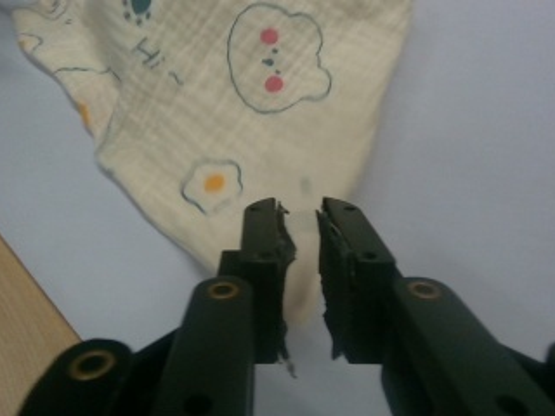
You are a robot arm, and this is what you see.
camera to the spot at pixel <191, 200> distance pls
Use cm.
roughly 17.5 cm
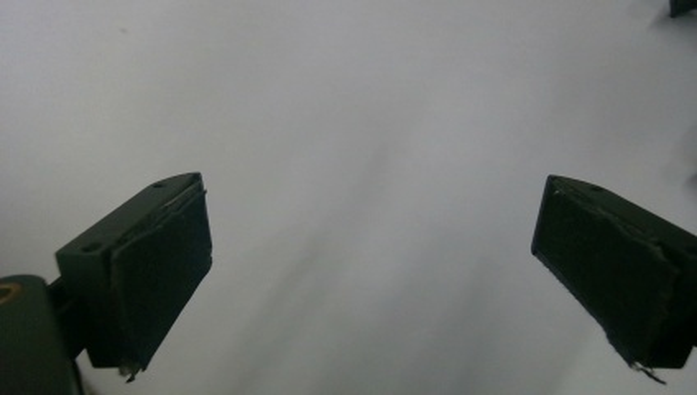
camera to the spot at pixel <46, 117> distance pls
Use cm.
roughly 19.8 cm
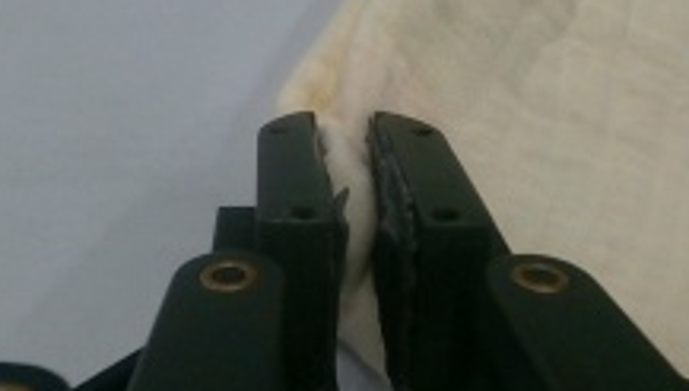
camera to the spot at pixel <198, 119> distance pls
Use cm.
roughly 12.2 cm
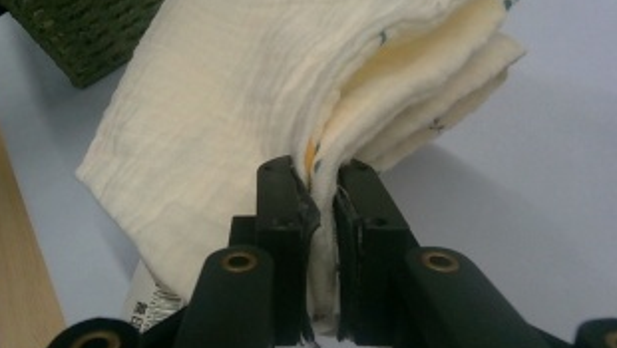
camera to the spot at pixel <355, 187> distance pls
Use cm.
roughly 9.2 cm
